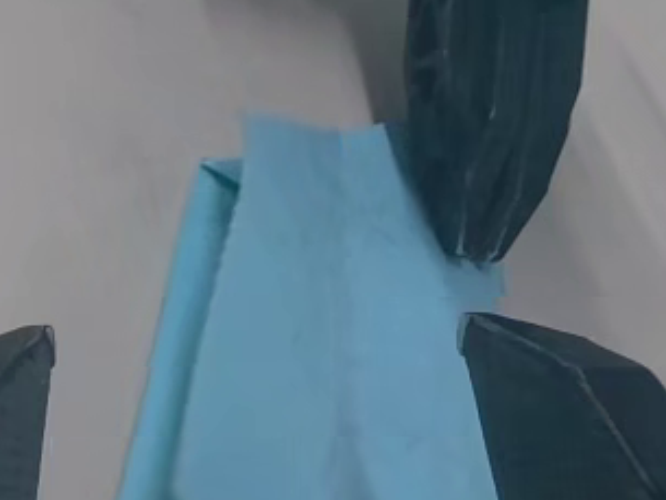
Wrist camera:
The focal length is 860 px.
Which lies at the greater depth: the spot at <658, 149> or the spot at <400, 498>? spot at <658, 149>
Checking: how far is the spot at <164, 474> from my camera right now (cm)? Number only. 12.0
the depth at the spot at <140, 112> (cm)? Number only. 15.7
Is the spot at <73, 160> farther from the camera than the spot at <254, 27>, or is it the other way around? spot at <254, 27>
